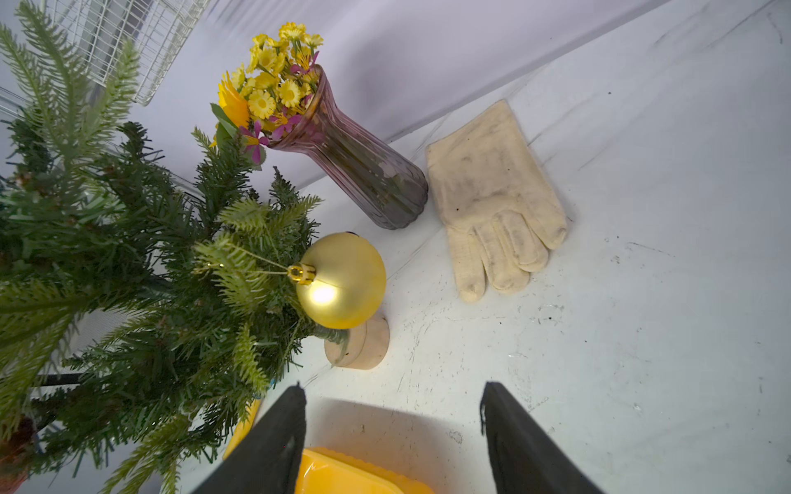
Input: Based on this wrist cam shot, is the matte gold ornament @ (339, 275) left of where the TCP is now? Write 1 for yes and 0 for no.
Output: 1
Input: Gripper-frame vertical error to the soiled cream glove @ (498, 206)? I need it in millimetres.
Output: 26 down
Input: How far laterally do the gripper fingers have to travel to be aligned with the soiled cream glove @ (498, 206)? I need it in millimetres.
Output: 128 right
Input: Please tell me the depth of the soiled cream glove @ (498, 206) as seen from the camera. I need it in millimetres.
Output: 336
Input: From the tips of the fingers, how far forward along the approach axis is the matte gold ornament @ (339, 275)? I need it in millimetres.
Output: 113
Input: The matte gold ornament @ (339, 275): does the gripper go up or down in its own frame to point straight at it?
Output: down
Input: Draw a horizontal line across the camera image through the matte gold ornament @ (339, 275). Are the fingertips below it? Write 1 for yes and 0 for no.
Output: 1
